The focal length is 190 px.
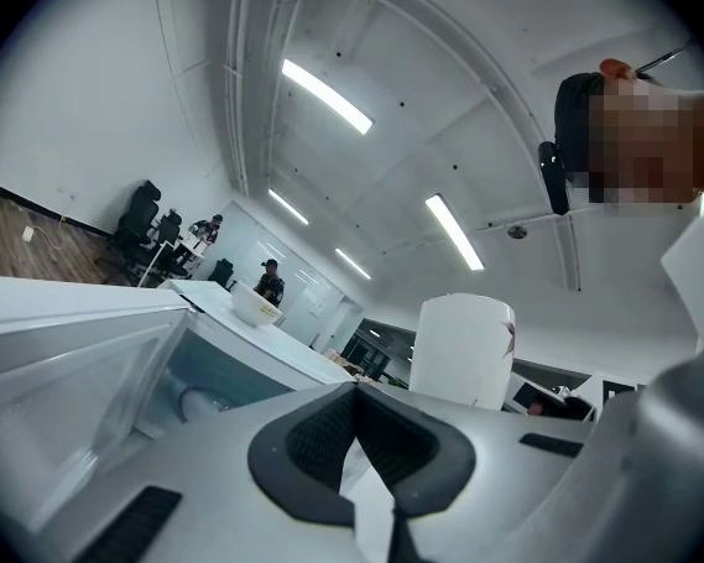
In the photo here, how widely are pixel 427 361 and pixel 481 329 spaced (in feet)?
0.138

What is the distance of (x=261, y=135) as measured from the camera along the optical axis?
128.00 inches

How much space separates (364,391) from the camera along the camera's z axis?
0.093 metres

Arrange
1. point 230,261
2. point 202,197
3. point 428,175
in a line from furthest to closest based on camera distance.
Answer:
point 230,261 > point 202,197 > point 428,175

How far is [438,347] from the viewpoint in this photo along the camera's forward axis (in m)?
0.113

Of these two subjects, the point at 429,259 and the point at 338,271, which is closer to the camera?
the point at 429,259

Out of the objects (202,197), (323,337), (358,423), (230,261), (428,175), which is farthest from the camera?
(323,337)

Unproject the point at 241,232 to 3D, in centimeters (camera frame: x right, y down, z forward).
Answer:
(-300.5, -138.4, 466.2)

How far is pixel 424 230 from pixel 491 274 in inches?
61.46

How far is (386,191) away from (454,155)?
1.445 m

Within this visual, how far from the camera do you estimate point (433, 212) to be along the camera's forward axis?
1.972 metres

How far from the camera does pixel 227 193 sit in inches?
171.45

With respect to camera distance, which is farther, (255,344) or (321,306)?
(321,306)

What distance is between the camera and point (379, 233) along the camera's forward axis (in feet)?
14.890

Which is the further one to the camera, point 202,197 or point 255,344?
point 202,197

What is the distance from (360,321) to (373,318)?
520 mm

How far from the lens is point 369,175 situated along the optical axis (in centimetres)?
322.9

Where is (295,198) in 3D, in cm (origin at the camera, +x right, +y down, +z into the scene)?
(-161.8, -237.8, 502.7)

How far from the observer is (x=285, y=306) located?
496.0cm

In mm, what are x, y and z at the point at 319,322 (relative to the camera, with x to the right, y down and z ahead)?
(-943, 1187, 5317)

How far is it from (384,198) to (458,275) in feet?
7.529

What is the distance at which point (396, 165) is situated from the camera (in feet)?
8.900

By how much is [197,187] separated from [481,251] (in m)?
5.732
